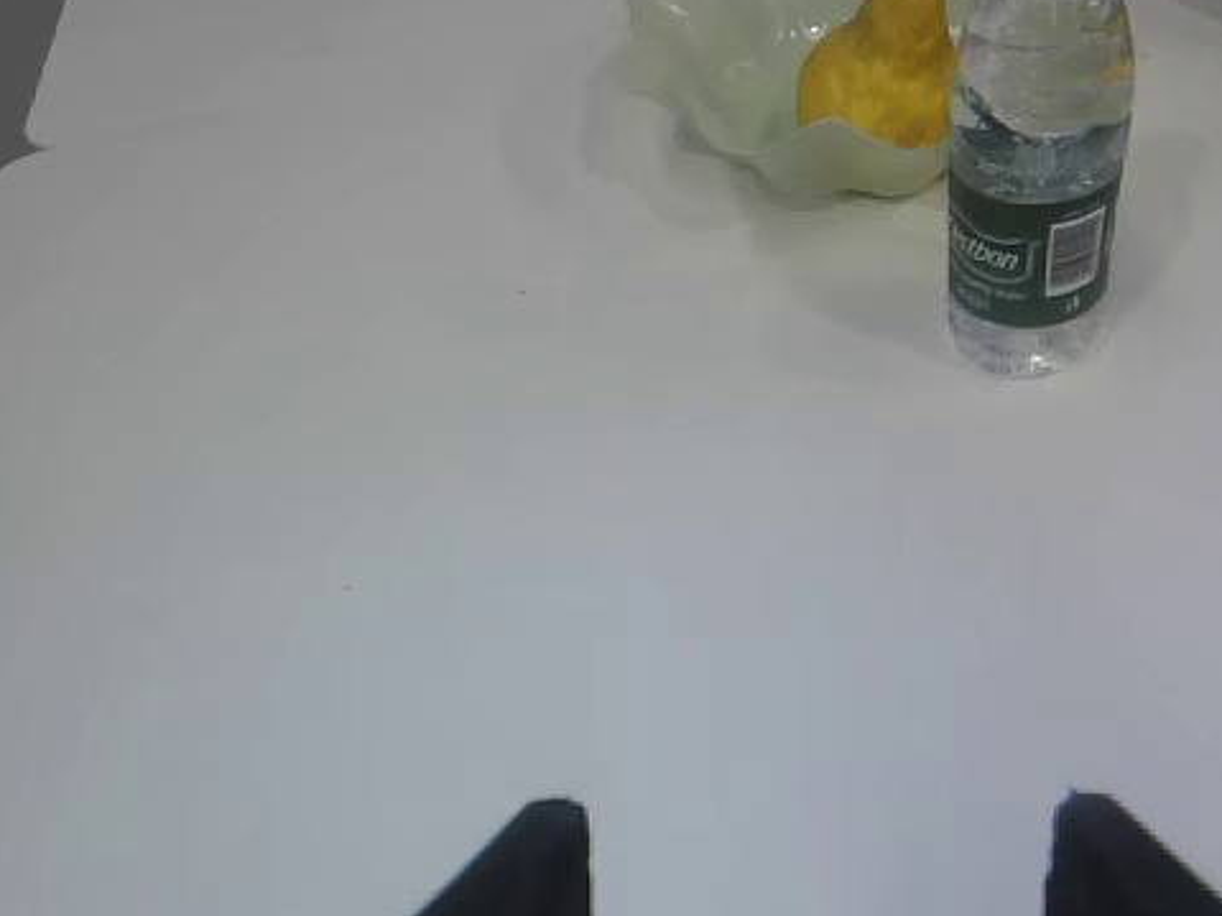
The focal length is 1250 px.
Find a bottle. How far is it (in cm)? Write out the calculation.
Location: (1037, 179)
Opposite edges: (950, 178), (1121, 182)
Size in pixels = sqrt((1121 - 950)**2 + (182 - 178)**2) = 171 px
Physical size ~ 5.6 cm
Depth = focal length * physical size / size in pixels = 1250 * 5.6 / 171 = 40.9 cm
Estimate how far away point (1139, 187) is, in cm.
54.4
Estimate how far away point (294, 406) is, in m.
0.505
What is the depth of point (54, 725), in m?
0.420
